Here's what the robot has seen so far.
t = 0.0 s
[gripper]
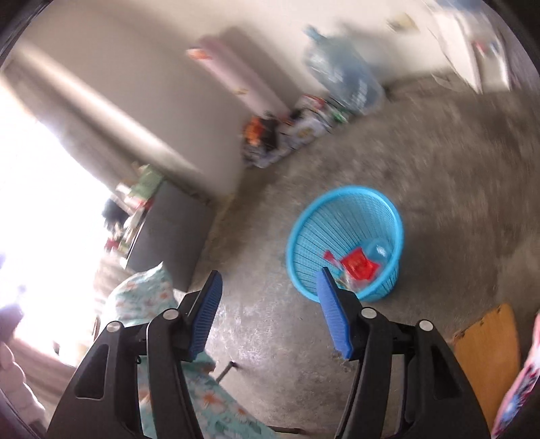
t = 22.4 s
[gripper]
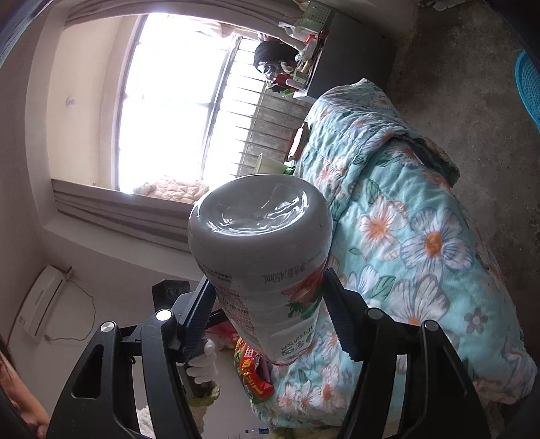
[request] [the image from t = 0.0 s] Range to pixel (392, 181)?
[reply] 58 centimeters.
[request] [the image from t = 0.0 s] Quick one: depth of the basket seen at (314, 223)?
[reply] 49 centimeters.
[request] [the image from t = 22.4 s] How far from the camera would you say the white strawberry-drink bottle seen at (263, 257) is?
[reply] 7 centimeters.
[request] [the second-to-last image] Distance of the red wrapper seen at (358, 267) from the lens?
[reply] 46 centimeters.
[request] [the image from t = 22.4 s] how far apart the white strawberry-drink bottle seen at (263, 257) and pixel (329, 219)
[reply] 3 centimeters.
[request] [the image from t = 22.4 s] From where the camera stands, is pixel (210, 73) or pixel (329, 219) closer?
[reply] Pixel (329, 219).
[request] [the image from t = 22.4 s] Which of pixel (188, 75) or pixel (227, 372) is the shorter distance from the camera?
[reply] Pixel (227, 372).
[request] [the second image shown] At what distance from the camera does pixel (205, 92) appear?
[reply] 202 centimeters.
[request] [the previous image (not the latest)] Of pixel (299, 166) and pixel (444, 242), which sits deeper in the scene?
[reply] Pixel (299, 166).
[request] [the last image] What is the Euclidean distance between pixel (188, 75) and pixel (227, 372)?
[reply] 311 centimeters.
